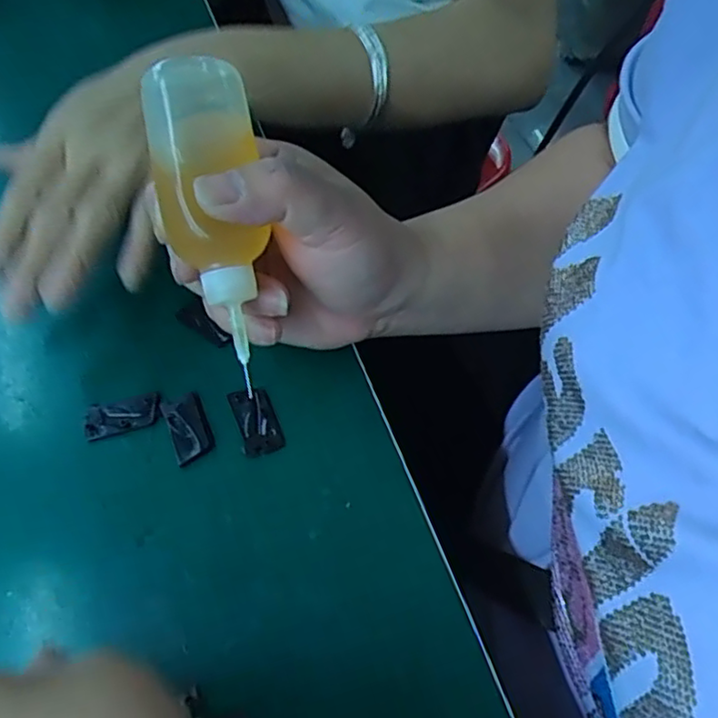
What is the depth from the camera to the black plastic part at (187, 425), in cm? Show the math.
Edge pixels: (163, 401), (185, 467)
Actual size across the line of sight ~ 3.2 cm
Size in the image = sqrt((185 - 163)**2 + (467 - 401)**2) = 70 px
Focal length ~ 650 px
Distance = focal length * actual size / size in the image = 650 * 3.2 / 70 = 29.7 cm
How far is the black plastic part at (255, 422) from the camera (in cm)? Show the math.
Edge pixels: (244, 389), (264, 454)
Actual size across the line of sight ~ 3.1 cm
Size in the image = sqrt((264 - 244)**2 + (454 - 389)**2) = 68 px
Distance = focal length * actual size / size in the image = 650 * 3.1 / 68 = 29.6 cm
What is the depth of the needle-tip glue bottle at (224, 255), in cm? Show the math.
Edge pixels: (192, 55), (249, 398)
Actual size across the line of sight ~ 13.2 cm
Size in the image = sqrt((249 - 192)**2 + (398 - 55)**2) = 348 px
Distance = focal length * actual size / size in the image = 650 * 13.2 / 348 = 24.7 cm
